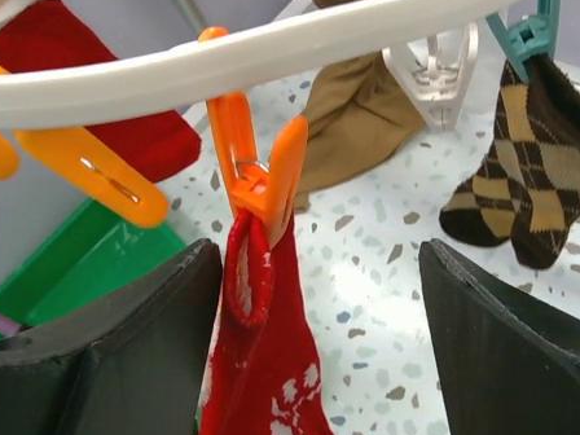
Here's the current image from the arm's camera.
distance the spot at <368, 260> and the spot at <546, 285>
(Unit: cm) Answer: 18.8 centimetres
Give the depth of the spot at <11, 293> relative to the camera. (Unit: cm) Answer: 67.3 centimetres
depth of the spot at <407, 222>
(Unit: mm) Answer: 578 millimetres
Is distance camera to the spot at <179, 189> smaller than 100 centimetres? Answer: yes
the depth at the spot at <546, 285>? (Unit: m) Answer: 0.502 metres
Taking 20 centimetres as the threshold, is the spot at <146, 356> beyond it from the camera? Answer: no
